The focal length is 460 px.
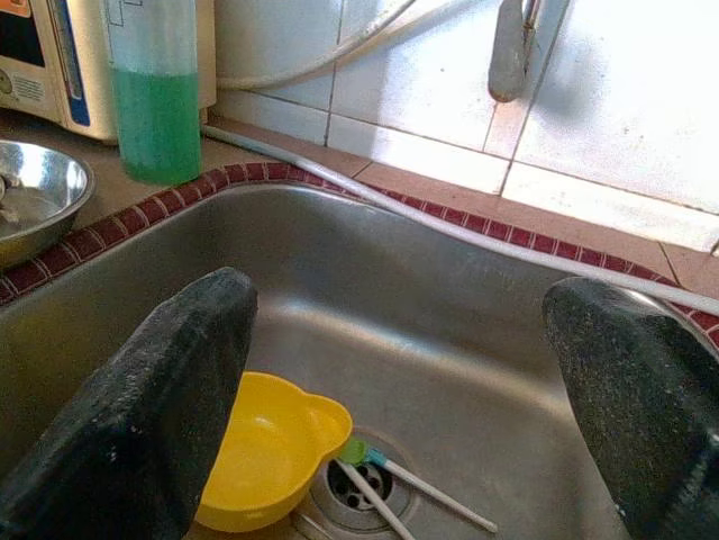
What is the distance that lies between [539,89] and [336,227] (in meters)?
0.218

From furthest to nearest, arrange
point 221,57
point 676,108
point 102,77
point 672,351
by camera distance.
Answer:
point 221,57
point 676,108
point 102,77
point 672,351

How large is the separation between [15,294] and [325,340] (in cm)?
26.1

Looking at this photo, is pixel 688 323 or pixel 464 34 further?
pixel 464 34

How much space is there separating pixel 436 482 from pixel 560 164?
0.299 meters

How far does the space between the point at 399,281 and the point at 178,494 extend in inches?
14.16

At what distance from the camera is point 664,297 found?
1.102 ft

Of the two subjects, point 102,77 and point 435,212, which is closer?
point 102,77

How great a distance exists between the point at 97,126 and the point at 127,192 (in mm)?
66

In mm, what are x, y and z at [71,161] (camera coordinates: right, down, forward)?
(-188, -66, 289)

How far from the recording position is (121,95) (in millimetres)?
315

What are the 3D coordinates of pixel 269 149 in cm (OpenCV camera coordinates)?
(-8.7, -10.8, 42.5)

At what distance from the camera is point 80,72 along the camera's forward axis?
32.7 cm

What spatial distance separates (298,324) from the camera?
0.451m

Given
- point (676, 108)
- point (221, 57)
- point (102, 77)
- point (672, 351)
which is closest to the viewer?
point (672, 351)

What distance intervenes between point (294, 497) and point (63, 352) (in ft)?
0.538

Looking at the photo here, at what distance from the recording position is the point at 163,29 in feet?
0.966

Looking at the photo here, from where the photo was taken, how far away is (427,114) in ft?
1.433

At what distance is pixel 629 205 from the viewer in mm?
415

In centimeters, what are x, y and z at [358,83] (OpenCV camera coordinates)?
(-0.2, -17.8, 44.4)

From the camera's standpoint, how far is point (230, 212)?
39.5 cm

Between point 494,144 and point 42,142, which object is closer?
point 42,142

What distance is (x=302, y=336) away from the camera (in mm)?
443
